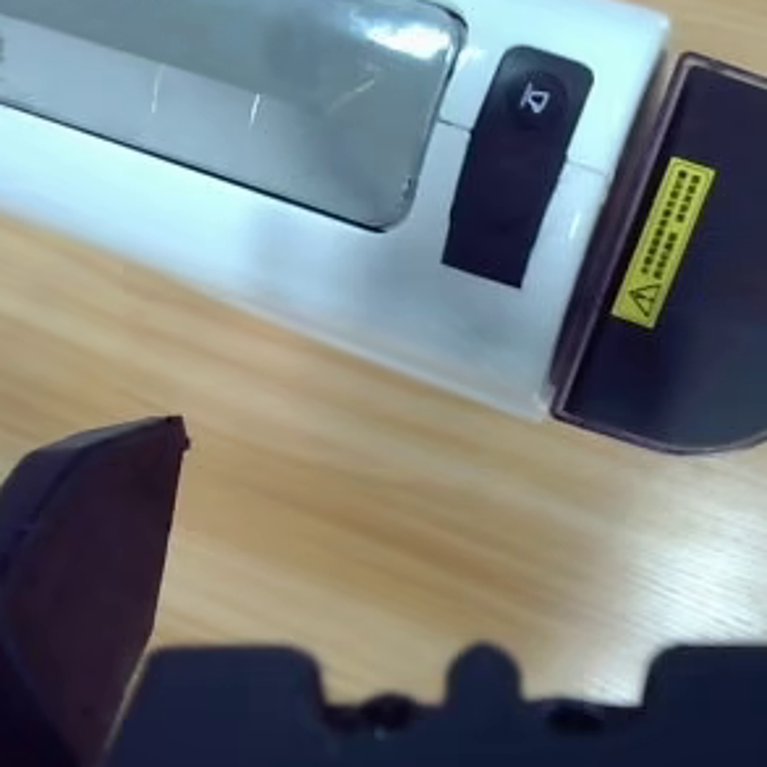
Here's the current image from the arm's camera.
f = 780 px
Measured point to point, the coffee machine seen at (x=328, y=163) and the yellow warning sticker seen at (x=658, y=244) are 3.7 inches apart.
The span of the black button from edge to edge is 0.8 inches.
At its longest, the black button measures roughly 1.9 inches.
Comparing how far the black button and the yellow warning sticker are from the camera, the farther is the yellow warning sticker.
